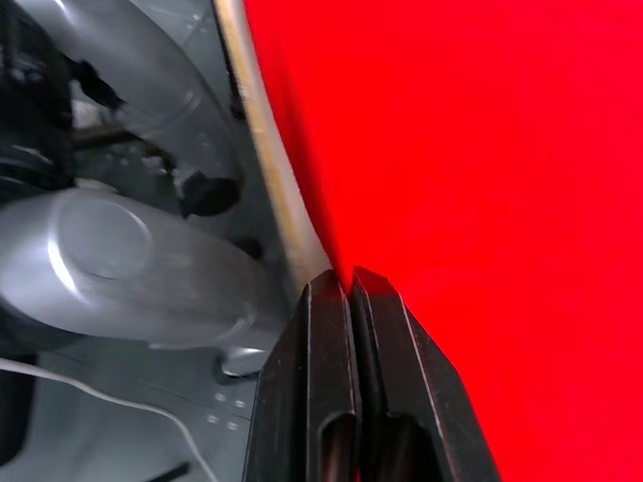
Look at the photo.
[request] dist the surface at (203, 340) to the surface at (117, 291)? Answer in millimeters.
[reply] The distance is about 113 mm.
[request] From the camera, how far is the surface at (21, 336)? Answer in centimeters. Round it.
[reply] Around 27 cm.
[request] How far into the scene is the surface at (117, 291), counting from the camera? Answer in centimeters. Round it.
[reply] I'd say 26 cm.
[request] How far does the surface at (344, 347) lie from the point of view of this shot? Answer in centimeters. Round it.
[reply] The depth is 7 cm.
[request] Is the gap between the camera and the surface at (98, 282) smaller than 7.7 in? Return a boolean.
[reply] false
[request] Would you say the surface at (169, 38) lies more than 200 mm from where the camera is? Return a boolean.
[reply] true
